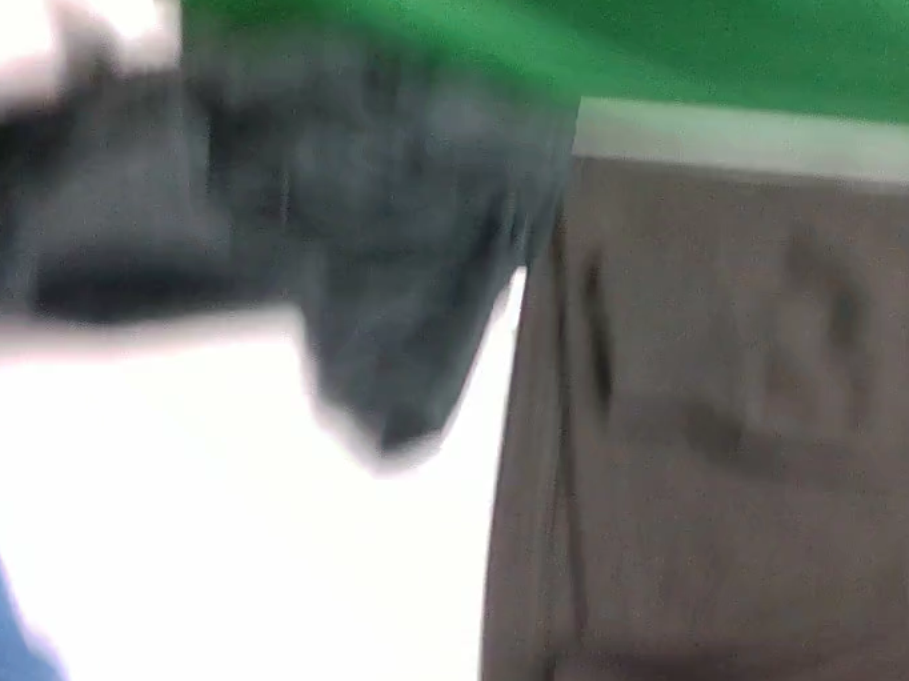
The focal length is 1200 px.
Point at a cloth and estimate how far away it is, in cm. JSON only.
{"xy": [328, 177], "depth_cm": 46.2}
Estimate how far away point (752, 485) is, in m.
0.446
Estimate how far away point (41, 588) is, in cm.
38.1
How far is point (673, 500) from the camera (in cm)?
43.7
